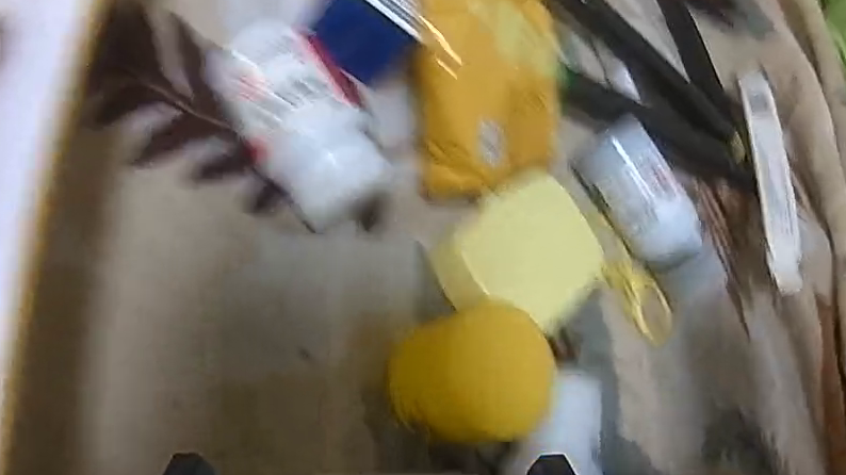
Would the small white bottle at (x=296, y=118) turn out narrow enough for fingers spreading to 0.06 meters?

Yes.

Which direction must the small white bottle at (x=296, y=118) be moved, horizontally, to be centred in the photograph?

Right.

